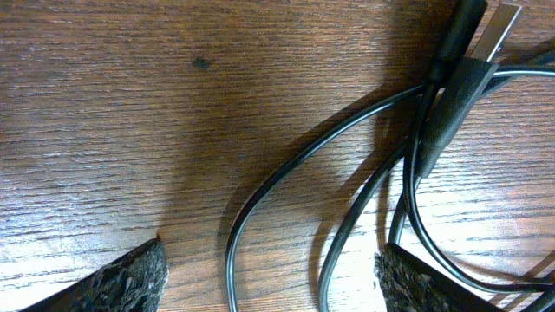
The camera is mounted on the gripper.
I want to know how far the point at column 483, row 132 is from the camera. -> 10.0 cm
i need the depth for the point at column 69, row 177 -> 8.5 cm
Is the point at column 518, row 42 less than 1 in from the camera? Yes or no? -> no
